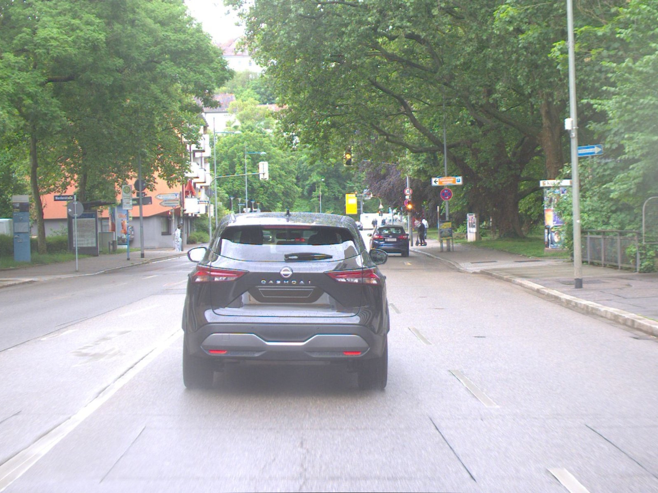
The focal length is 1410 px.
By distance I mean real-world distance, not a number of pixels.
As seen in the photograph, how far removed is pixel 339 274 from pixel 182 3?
40363mm

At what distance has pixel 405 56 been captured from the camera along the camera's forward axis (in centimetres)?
6672

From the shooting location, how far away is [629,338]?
61.4ft

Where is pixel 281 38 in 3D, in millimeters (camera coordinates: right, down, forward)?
(-2211, -9626, 65714)

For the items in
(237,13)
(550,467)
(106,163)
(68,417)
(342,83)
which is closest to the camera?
(550,467)

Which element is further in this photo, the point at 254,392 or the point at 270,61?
the point at 270,61

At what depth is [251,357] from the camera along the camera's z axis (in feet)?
37.7

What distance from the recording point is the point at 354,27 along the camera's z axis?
186ft

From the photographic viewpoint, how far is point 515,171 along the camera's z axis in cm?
6818

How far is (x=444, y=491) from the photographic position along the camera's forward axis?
7.92 meters

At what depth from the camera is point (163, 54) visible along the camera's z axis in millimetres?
49399

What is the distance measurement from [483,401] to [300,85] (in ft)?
178

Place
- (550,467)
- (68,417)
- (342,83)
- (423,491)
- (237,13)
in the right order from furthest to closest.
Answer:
(342,83), (237,13), (68,417), (550,467), (423,491)

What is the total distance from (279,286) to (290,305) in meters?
0.21

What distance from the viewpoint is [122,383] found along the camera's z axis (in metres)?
13.0

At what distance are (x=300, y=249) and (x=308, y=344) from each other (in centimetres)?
77

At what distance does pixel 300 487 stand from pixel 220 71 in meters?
42.6

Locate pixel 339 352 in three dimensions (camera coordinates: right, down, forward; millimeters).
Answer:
(88, 855, 11455)

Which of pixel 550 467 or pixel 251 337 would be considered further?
pixel 251 337

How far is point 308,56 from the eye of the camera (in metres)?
60.4

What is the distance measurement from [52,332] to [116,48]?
2785cm

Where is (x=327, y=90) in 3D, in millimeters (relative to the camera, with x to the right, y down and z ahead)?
(-55, -7346, 66718)

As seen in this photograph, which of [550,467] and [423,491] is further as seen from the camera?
[550,467]
